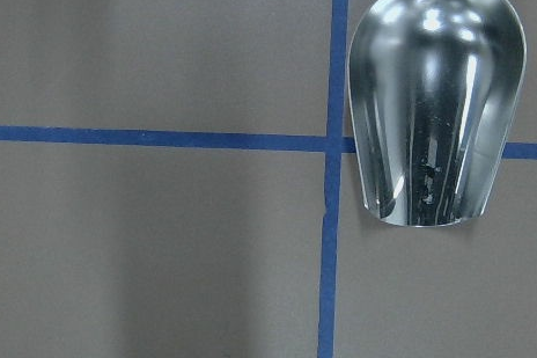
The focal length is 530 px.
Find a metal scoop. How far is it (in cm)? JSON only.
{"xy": [435, 106], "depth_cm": 30.0}
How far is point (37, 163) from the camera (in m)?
0.35
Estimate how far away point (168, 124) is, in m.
0.35
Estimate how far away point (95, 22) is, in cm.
35.0
